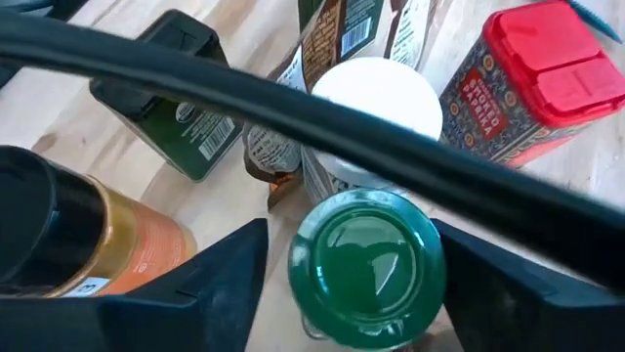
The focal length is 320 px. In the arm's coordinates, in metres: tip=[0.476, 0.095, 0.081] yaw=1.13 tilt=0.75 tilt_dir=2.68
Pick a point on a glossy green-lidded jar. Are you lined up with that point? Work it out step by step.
Glossy green-lidded jar: pixel (368, 256)
Going straight down, the gripper lands at: (348, 231)
Gap right in the image ~ 0.003 m
Gap up in the image ~ -0.011 m
Image right, in the arm's axes = (cos(yaw), sin(yaw)) = (cos(1.13), sin(1.13)) = (0.427, 0.904)
Image up, in the arm's axes = (-sin(yaw), cos(yaw)) = (-0.904, 0.427)
Move = gap right * image right + gap up * image up = 0.003 * (0.427, 0.904) + (-0.011) * (-0.904, 0.427) = (0.011, -0.002) m
Target = tip + move = (0.476, 0.095) + (0.011, -0.002) = (0.487, 0.093) m
Distance to move = sqrt(0.011**2 + (-0.002)**2) = 0.011 m
Lined up (within 0.02 m)? 0.011 < 0.02, so yes
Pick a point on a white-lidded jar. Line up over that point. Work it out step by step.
White-lidded jar: pixel (376, 98)
Going straight down, the gripper lands at: (348, 231)
Gap right in the image ~ 0.009 m
Gap up in the image ~ 0.041 m
Image right, in the arm's axes = (cos(yaw), sin(yaw)) = (cos(1.13), sin(1.13)) = (0.427, 0.904)
Image up, in the arm's axes = (-sin(yaw), cos(yaw)) = (-0.904, 0.427)
Move = gap right * image right + gap up * image up = 0.009 * (0.427, 0.904) + 0.041 * (-0.904, 0.427) = (-0.033, 0.026) m
Target = tip + move = (0.476, 0.095) + (-0.033, 0.026) = (0.443, 0.121) m
Distance to move = sqrt((-0.033)**2 + 0.026**2) = 0.042 m
Lined up already (within 0.02 m)? 0.042 >= 0.02, so no
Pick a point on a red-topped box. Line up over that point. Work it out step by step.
Red-topped box: pixel (532, 83)
Going straight down, the gripper lands at: (348, 231)
Gap right in the image ~ 0.086 m
Gap up in the image ~ 0.068 m
Image right, in the arm's axes = (cos(yaw), sin(yaw)) = (cos(1.13), sin(1.13)) = (0.427, 0.904)
Image up, in the arm's axes = (-sin(yaw), cos(yaw)) = (-0.904, 0.427)
Move = gap right * image right + gap up * image up = 0.086 * (0.427, 0.904) + 0.068 * (-0.904, 0.427) = (-0.025, 0.107) m
Target = tip + move = (0.476, 0.095) + (-0.025, 0.107) = (0.451, 0.202) m
Distance to move = sqrt((-0.025)**2 + 0.107**2) = 0.110 m
Lined up already (within 0.02 m)? 0.110 >= 0.02, so no
